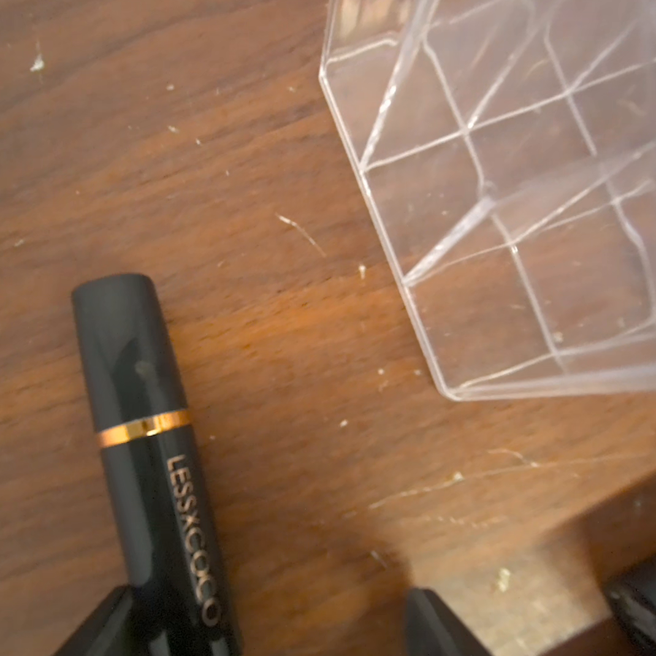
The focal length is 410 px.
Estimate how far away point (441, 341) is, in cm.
10.4
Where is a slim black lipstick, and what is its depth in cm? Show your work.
Pixel: (184, 615)
Opposite edges: (110, 492), (201, 472)
Size in the image = √((201 − 110)² + (492 − 472)²) = 93 px
Real size ≈ 2.0 cm
Depth = focal length × real size / size in the image = 410 × 2.0 / 93 = 8.8 cm
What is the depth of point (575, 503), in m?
0.10
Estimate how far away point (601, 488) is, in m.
0.10
